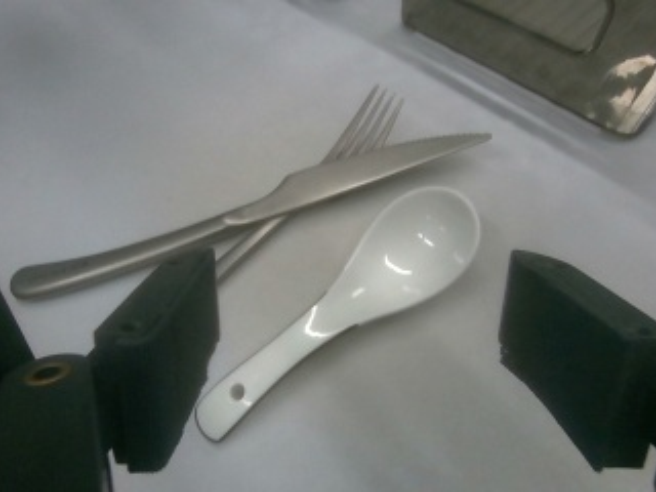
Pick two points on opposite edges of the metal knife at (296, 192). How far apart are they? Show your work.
Actual span ≈ 22.2 cm
Opposite edges: (12, 293), (466, 133)
Span in pixels = √((466 − 12)² + (293 − 133)²) = 481 px
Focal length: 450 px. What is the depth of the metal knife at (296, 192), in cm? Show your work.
Distance from the camera = focal length × actual span / span in pixels = 450 × 22.2 / 481 = 20.8 cm
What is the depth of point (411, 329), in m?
0.178
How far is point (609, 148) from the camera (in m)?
0.212
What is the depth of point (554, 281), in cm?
8.1
